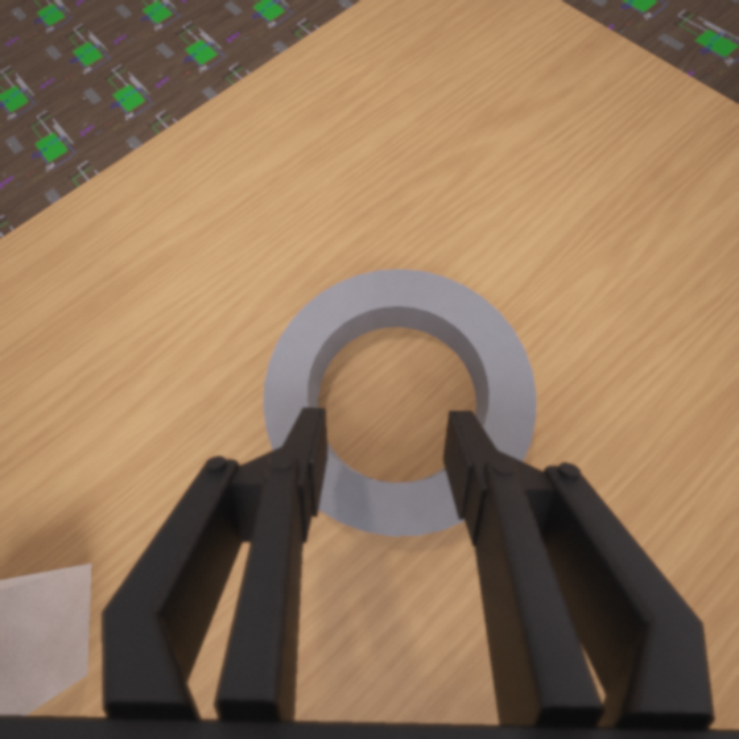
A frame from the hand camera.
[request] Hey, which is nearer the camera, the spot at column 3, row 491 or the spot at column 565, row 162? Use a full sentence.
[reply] Of the spot at column 3, row 491 and the spot at column 565, row 162, the shallower in depth is the spot at column 3, row 491.
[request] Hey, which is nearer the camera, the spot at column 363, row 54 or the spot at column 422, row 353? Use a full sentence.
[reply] Of the spot at column 363, row 54 and the spot at column 422, row 353, the shallower in depth is the spot at column 422, row 353.
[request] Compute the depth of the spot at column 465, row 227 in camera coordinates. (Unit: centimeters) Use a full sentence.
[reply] The range from the camera to the spot at column 465, row 227 is 20.0 centimetres.
